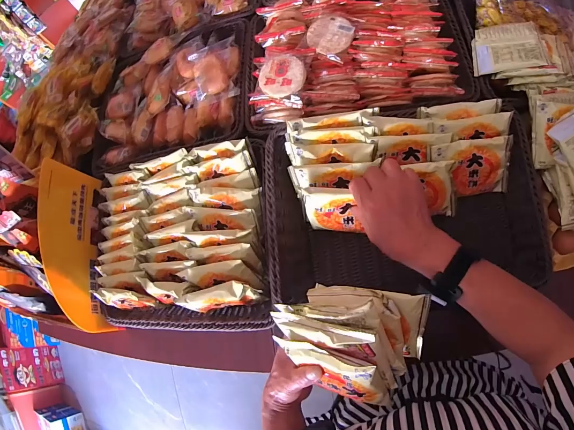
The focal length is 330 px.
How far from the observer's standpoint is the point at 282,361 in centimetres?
35.3

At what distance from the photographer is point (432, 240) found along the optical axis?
1.065 ft

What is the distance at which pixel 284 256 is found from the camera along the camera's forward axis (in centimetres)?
46.2

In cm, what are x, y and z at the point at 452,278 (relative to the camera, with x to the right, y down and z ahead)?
(16.6, 6.7, 30.2)

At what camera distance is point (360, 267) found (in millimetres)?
481

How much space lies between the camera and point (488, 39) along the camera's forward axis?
0.416m

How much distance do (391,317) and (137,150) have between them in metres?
0.581

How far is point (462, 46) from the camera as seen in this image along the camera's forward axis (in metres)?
0.452

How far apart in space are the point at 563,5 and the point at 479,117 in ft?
1.199

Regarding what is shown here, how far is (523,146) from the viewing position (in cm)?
37.8

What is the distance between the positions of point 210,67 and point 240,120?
11.2 cm

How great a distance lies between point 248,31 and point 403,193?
1.532 feet

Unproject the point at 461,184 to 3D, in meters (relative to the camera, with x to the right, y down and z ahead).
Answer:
(0.248, -0.043, 0.423)

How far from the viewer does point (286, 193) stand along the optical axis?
0.483 m

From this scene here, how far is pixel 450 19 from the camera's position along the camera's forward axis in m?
0.469

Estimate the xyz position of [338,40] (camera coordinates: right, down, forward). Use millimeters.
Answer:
(70, -280, 474)
